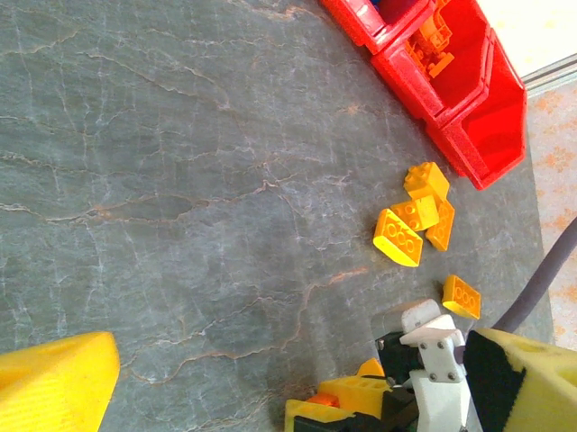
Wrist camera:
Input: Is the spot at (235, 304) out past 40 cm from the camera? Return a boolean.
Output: false
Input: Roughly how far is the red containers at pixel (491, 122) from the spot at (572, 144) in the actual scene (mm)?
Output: 357 mm
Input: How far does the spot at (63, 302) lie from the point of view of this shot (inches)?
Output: 7.3 in
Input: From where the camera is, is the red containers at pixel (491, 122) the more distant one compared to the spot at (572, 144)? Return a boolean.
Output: false
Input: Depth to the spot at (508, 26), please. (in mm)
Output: 697 mm
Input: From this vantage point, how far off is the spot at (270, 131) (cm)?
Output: 29.8 cm
